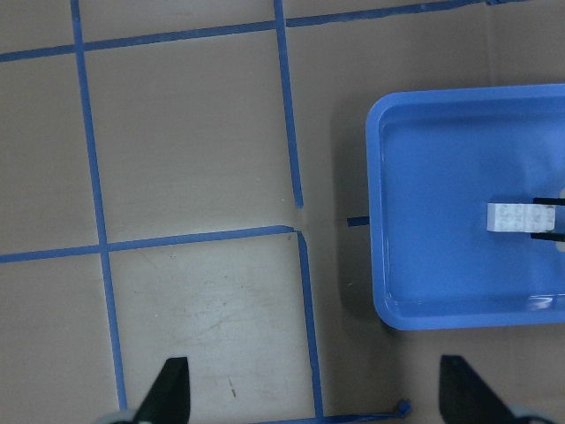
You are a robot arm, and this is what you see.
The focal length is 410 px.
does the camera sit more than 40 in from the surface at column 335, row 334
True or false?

False

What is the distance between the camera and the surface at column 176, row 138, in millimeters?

491 mm from the camera.

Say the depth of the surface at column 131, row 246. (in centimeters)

Depth: 49.8 cm.

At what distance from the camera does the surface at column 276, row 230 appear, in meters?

Around 0.493 m.

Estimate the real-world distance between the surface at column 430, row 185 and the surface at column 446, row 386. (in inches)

Around 14.8 in, point to point.

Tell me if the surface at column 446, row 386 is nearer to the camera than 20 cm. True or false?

True

